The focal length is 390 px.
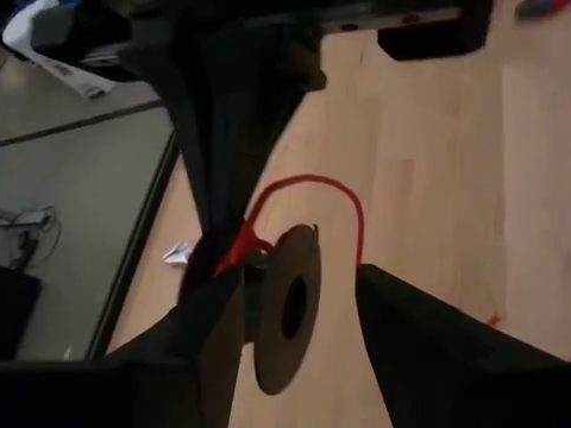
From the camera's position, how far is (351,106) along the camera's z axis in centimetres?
51.6

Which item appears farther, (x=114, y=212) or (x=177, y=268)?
(x=114, y=212)

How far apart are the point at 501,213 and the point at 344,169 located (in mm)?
176

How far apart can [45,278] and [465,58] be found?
219.9 centimetres

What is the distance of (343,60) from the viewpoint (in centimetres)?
56.5

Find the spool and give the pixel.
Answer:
(282, 312)

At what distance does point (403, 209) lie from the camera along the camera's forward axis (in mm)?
416

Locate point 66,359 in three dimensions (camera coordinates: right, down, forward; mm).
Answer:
(-978, 649, 1652)

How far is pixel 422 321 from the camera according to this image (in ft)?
0.242

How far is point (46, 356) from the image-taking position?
1.716 m

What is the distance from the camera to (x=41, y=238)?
2.184 metres

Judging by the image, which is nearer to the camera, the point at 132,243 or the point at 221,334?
the point at 221,334

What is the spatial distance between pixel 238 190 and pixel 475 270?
291 millimetres

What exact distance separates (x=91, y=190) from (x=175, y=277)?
192.2 cm

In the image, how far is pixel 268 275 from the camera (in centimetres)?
14.1

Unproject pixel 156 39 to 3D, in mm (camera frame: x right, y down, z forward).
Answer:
(-45, -61, 133)

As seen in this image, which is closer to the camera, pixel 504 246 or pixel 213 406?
pixel 213 406

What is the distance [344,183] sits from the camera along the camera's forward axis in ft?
1.526
